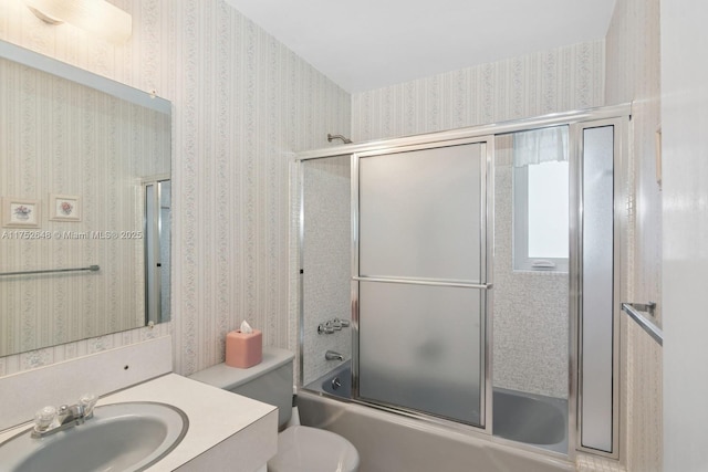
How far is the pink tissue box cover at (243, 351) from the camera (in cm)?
165.7
